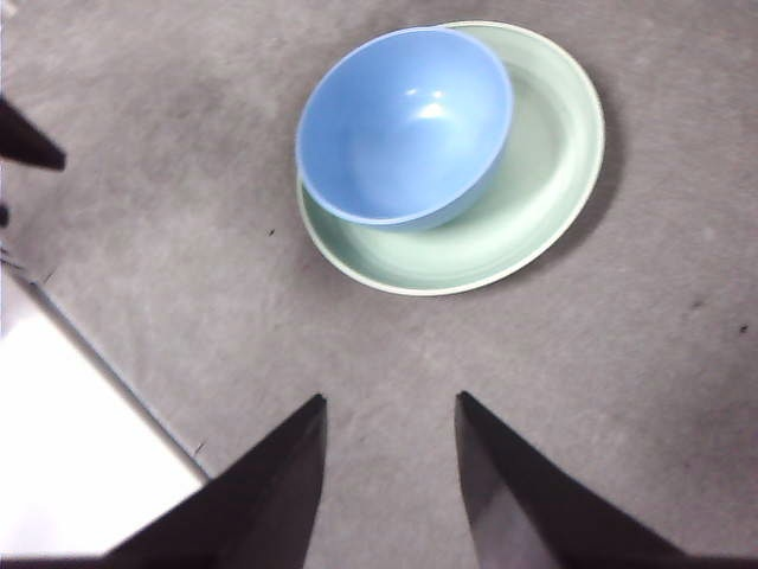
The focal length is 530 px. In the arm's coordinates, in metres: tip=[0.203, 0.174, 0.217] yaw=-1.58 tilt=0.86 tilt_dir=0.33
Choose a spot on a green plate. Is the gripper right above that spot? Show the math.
Green plate: at (539, 178)
Where the gripper would land: (516, 477)
Offset right in the image ≈ 0.032 m
Offset up in the image ≈ 0.174 m
Image right, in the arm's axes = (cos(yaw), sin(yaw)) = (cos(-1.58), sin(-1.58)) = (-0.009, -1.000)
Image up, in the arm's axes = (-sin(yaw), cos(yaw)) = (1.000, -0.009)
Move = offset right * image right + offset up * image up = 0.032 * (-0.009, -1.000) + 0.174 * (1.000, -0.009) = (0.174, -0.034) m
Target = tip + move = (0.203, 0.174) + (0.174, -0.034) = (0.377, 0.140) m
Length of the move = sqrt(0.174^2 + (-0.034)^2) = 0.177 m
Lined up (within 0.02 m)? 0.177 >= 0.02, so no
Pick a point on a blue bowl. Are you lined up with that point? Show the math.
Blue bowl: at (405, 125)
Where the gripper would land: (516, 477)
Offset right in the image ≈ -0.053 m
Offset up in the image ≈ 0.234 m
Image right, in the arm's axes = (cos(yaw), sin(yaw)) = (cos(-1.58), sin(-1.58)) = (-0.009, -1.000)
Image up, in the arm's axes = (-sin(yaw), cos(yaw)) = (1.000, -0.009)
Move = offset right * image right + offset up * image up = -0.053 * (-0.009, -1.000) + 0.234 * (1.000, -0.009) = (0.234, 0.051) m
Target = tip + move = (0.203, 0.174) + (0.234, 0.051) = (0.437, 0.225) m
Length of the move = sqrt(0.234^2 + 0.051^2) = 0.239 m
Lined up (within 0.02 m)? 0.239 >= 0.02, so no
